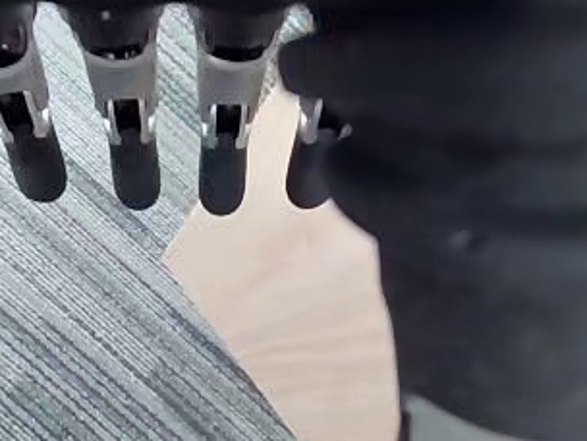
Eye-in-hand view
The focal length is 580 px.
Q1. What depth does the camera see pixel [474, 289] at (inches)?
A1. About 2.2 inches from the camera.

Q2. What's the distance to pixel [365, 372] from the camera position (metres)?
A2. The depth is 0.293 metres.

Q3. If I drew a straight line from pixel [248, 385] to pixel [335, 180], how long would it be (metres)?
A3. Approximately 0.437 metres.

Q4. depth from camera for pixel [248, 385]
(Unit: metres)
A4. About 0.474 metres from the camera.

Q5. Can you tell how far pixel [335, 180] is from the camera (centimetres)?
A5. Its depth is about 6.3 centimetres.

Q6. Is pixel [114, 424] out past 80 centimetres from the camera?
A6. No.

